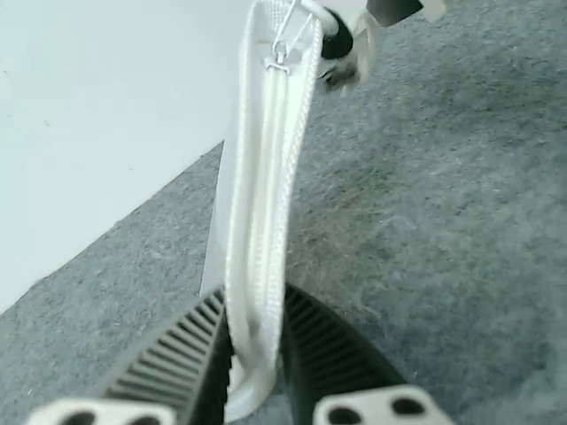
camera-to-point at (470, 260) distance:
21.3 cm
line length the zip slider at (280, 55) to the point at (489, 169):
17.5 cm
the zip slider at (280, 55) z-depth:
11.7 cm
